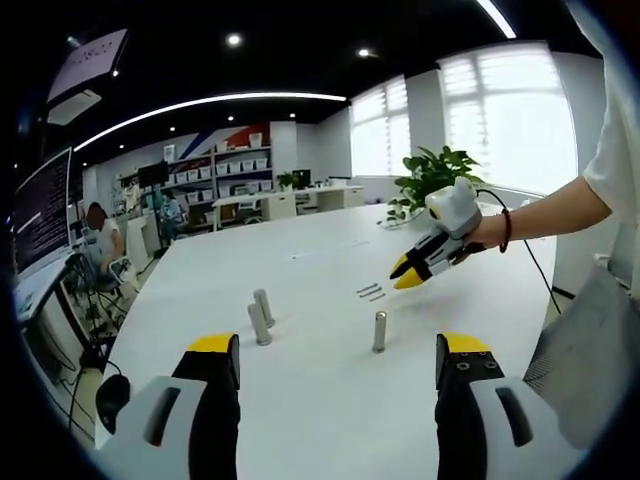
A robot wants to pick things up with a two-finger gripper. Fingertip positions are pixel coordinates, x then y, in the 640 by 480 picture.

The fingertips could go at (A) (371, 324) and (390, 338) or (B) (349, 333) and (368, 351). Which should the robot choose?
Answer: A

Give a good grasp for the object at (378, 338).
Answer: [[360, 324], [399, 339]]

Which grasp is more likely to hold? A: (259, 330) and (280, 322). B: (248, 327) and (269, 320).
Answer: B

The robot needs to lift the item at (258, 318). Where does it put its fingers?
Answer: [[253, 333], [265, 314]]

